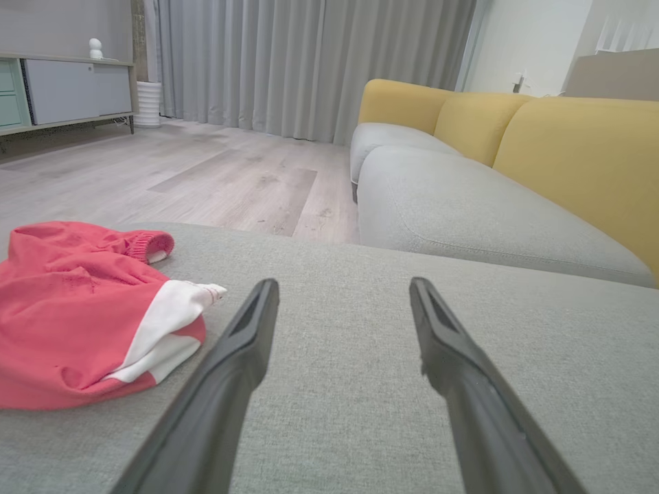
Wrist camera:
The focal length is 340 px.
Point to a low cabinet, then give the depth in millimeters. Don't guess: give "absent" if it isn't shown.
(6, 89), 1601 mm
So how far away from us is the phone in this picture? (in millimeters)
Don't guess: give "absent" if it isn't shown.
absent
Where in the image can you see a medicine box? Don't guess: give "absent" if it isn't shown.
absent
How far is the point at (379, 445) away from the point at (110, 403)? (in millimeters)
Approximately 161 mm.
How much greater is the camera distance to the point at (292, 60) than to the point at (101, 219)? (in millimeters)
Approximately 2141 mm.
